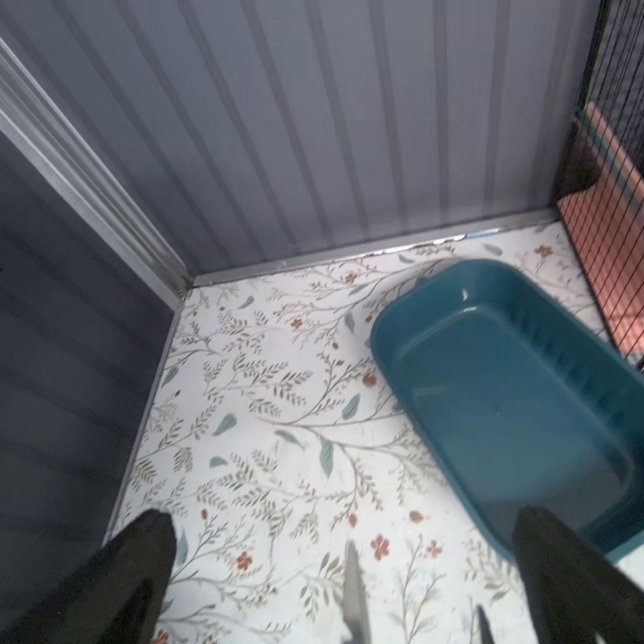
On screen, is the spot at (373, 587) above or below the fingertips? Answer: below
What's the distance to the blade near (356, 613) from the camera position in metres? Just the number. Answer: 0.295
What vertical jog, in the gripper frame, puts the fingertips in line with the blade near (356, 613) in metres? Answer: 0.246 down
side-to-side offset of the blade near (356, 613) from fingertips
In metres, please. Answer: 0.014 right
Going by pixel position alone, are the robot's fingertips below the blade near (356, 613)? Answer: no
